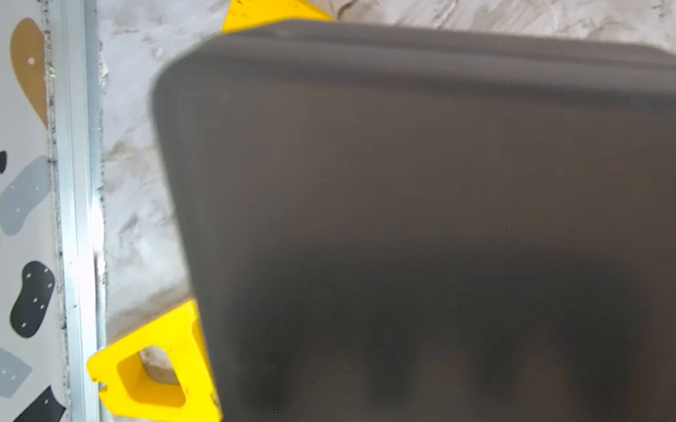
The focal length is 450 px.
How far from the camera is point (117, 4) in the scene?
0.726 feet

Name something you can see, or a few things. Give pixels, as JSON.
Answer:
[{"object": "black pencil case", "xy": [456, 206]}]

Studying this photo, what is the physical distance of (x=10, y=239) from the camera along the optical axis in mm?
322

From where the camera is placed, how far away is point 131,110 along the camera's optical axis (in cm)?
23.7

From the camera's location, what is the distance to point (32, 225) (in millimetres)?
330

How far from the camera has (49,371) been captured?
0.377m

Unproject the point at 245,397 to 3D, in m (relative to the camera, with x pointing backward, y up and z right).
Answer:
(-0.071, -0.025, -0.012)

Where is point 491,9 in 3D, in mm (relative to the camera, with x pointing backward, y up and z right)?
(-169, 77, 63)

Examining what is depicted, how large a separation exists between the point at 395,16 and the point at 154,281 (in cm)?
18.2

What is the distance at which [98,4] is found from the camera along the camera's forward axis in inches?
8.87

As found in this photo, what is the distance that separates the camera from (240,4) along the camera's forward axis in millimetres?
188

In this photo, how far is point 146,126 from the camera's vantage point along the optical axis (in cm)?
23.7
